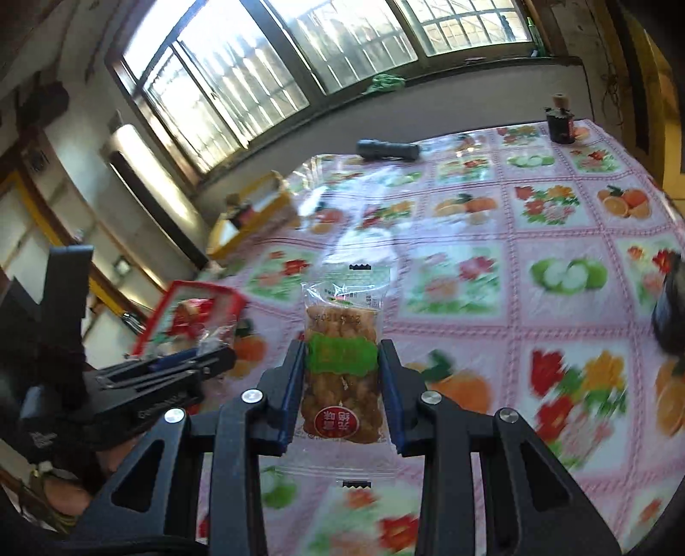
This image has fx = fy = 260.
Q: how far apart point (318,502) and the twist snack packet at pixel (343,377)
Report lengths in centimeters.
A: 14.5 centimetres
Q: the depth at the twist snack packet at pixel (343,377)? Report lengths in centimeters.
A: 10.6 centimetres
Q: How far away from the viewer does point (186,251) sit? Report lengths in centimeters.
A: 179.8 centimetres
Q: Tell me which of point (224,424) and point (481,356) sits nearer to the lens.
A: Point (224,424)
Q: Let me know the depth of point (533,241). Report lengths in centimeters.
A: 22.2 centimetres
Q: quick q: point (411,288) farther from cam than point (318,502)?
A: Yes
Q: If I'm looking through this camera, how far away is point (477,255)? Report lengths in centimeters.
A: 25.0 centimetres
